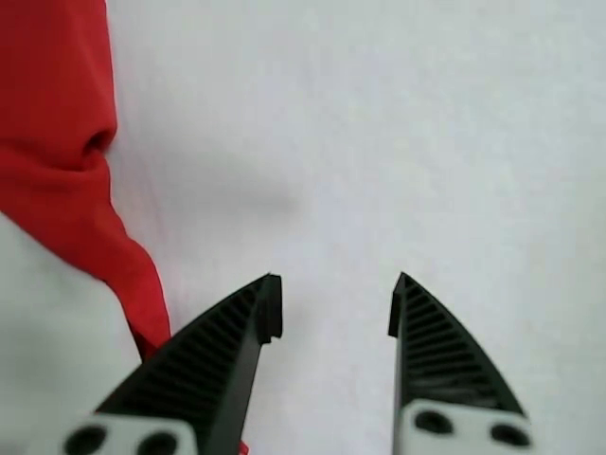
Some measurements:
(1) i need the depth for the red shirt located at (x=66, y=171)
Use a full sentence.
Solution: As far as I can tell, the red shirt located at (x=66, y=171) is 13.1 cm from the camera.
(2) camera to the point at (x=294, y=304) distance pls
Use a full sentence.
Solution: Looking through the camera, the point at (x=294, y=304) is about 17.5 cm away.
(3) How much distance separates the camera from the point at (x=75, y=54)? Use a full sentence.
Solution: Measured from the camera, the point at (x=75, y=54) is 13.3 cm away.
